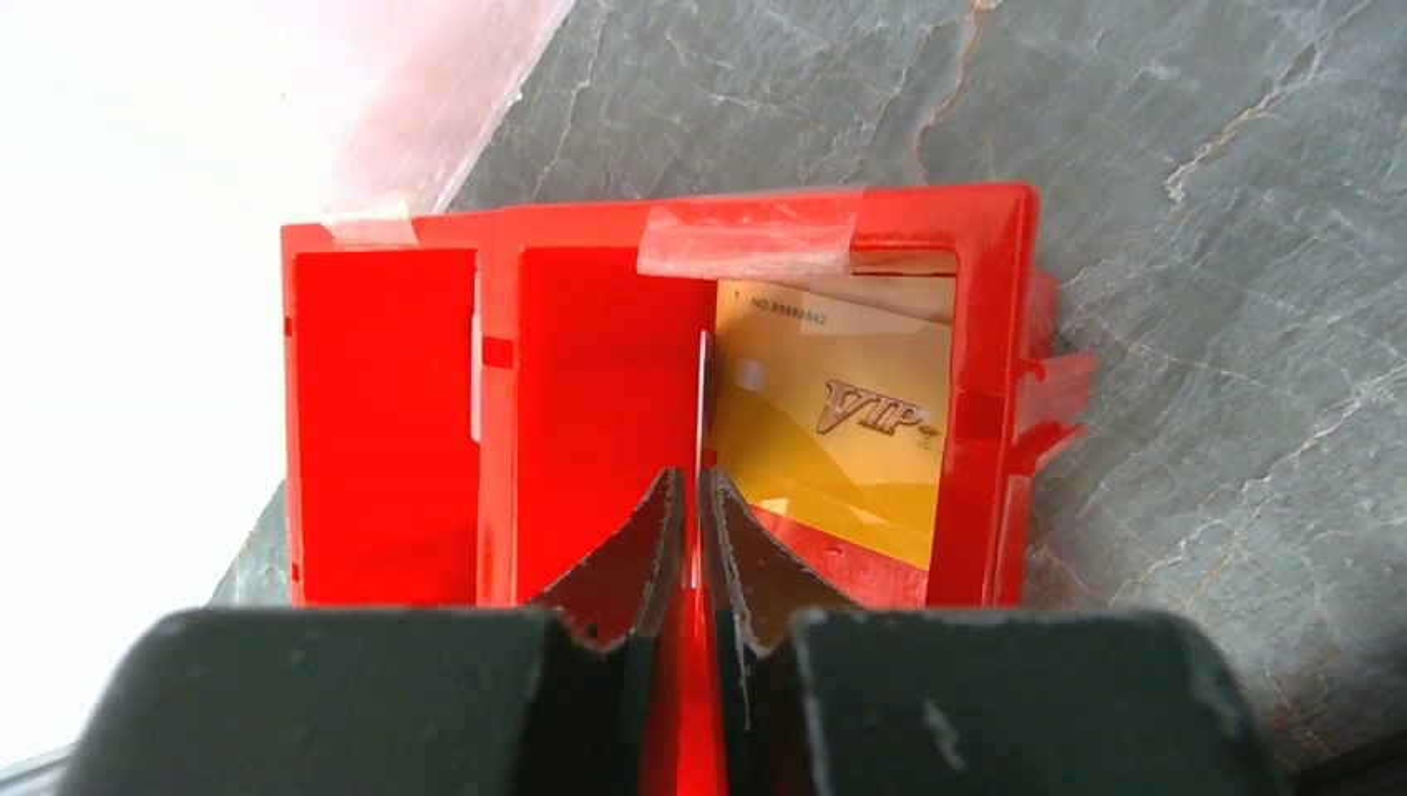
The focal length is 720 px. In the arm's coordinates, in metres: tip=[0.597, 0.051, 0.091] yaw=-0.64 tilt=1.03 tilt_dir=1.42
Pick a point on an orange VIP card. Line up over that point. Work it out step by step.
Orange VIP card: pixel (828, 430)
Spot straight below the gripper: (835, 457)
Offset right in the image ~ -0.002 m
Offset up in the image ~ 0.007 m
Image right, in the arm's axes = (cos(yaw), sin(yaw)) = (cos(-0.64), sin(-0.64)) = (0.802, -0.597)
Image up, in the arm's axes = (-sin(yaw), cos(yaw)) = (0.597, 0.802)
Move = offset right * image right + offset up * image up = -0.002 * (0.802, -0.597) + 0.007 * (0.597, 0.802) = (0.003, 0.007) m
Target = tip + move = (0.597, 0.051) + (0.003, 0.007) = (0.600, 0.058) m
Distance to move = sqrt(0.003**2 + 0.007**2) = 0.008 m
Lined up already (within 0.02 m)? 0.008 < 0.02, so yes
